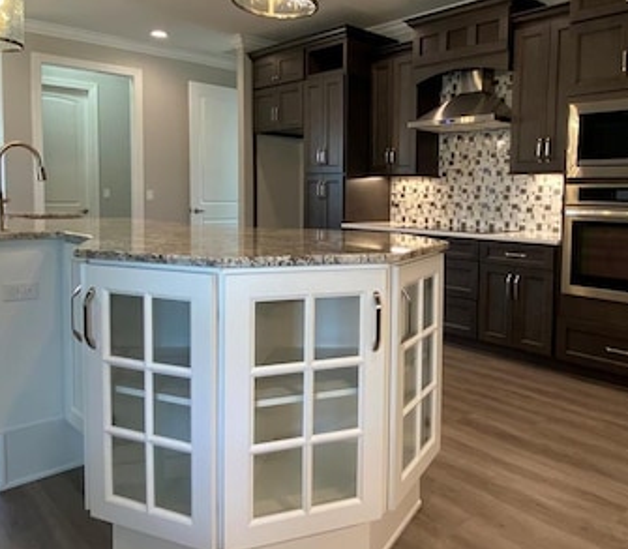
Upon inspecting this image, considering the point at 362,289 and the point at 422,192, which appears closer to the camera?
the point at 362,289

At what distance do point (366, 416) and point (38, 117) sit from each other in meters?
5.48

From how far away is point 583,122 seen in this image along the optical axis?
3199mm

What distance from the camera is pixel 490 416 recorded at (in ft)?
9.55

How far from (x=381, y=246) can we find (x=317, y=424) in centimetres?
57

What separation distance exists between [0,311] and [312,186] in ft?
11.1

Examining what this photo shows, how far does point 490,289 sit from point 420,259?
2344 mm

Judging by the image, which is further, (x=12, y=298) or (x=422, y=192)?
(x=422, y=192)

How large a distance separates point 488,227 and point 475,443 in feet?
7.66

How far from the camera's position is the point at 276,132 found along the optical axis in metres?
5.85

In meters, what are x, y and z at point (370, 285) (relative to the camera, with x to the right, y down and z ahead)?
(0.17, 0.03, 1.59)

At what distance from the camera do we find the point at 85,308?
1718 millimetres

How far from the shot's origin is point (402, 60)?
4680 mm

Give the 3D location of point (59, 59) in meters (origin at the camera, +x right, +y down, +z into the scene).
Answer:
(-2.51, -2.20, 6.02)

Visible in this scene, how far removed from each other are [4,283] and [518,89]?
3250mm

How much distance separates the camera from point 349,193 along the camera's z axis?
16.7ft

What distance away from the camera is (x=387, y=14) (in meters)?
4.85

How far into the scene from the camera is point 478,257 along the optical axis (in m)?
3.96

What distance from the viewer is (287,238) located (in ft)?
6.92

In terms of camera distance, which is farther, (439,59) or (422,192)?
(422,192)

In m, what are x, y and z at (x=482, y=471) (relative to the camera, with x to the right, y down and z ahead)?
(0.73, 0.83, 2.34)

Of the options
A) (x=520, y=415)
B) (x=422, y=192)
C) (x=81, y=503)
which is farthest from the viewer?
(x=422, y=192)

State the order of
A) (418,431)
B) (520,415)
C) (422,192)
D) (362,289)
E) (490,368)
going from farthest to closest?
(422,192), (490,368), (520,415), (418,431), (362,289)
